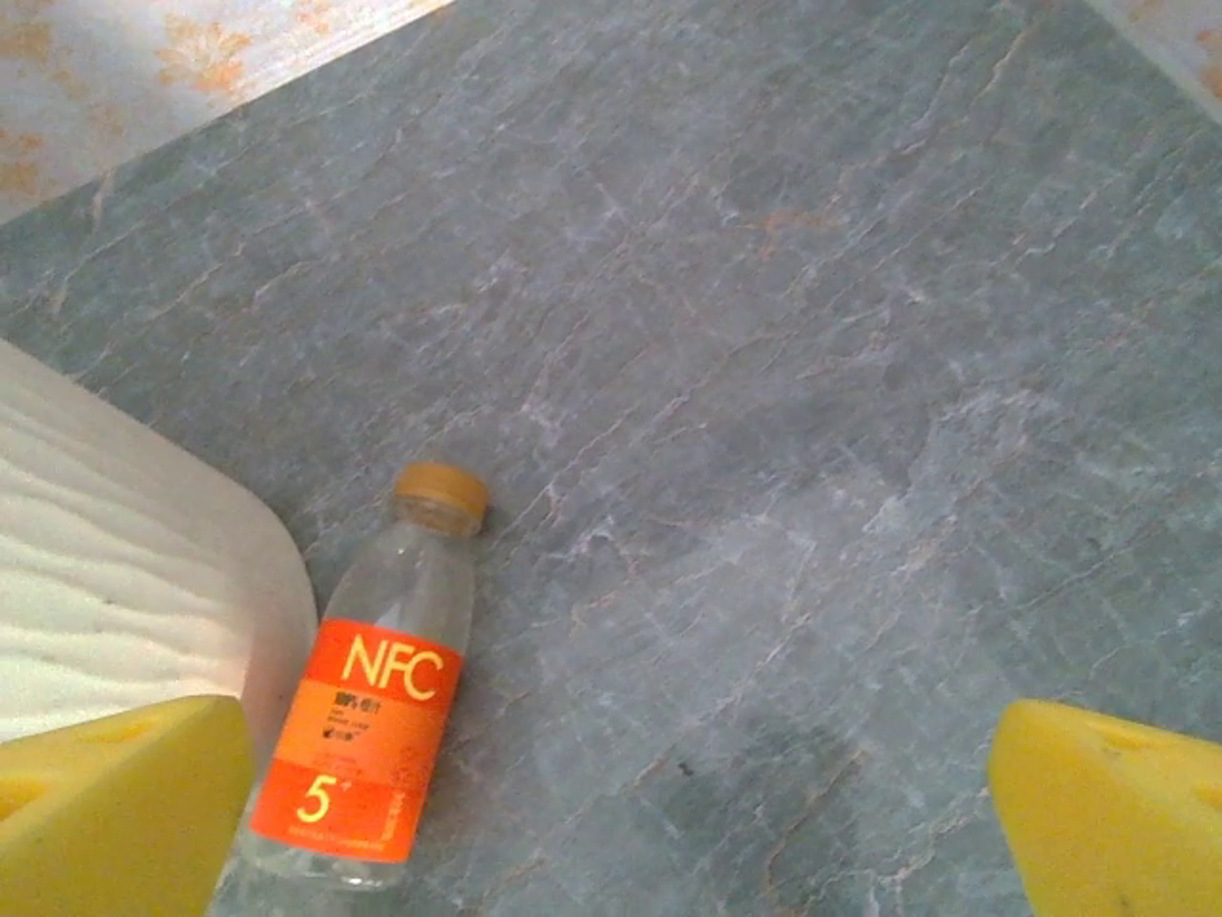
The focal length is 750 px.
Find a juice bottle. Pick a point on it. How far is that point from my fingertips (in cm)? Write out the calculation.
Where the fingertips would meet: at (621, 733), depth ≈ 9.3 cm
Juice bottle: at (340, 797), depth ≈ 25.4 cm
Ahead = object depth - fingertip depth = 25.4 - 9.3 = 16.1 cm
Right of the fingertips ≈ -9.6 cm
Down from the fingertips ≈ 8.3 cm
Straight-line distance = sqrt(ahead^2 + right^2 + down^2) = sqrt(16.1^2 + (-9.6)^2 + 8.3^2) = 20.5 cm
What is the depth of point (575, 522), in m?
0.34
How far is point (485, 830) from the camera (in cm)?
29.9
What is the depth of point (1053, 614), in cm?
29.0
